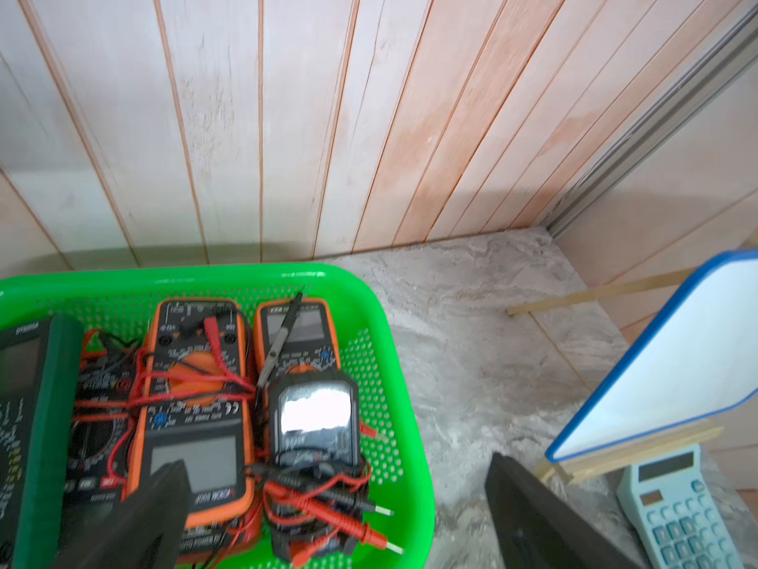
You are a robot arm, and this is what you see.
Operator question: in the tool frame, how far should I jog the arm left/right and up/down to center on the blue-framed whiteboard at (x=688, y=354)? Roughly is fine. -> 27 cm right, 6 cm down
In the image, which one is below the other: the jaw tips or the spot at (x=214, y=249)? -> The jaw tips
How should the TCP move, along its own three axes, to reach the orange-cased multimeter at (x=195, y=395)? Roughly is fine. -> 11 cm left, 9 cm down, 12 cm forward
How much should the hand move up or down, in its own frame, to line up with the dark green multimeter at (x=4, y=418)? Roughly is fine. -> 8 cm down
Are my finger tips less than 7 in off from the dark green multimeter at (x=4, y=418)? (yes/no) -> No
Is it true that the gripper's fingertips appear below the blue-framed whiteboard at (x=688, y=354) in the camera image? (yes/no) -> Yes
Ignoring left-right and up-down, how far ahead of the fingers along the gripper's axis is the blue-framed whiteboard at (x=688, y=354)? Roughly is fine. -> 13 cm
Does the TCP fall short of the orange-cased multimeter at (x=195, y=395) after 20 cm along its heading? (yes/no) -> No
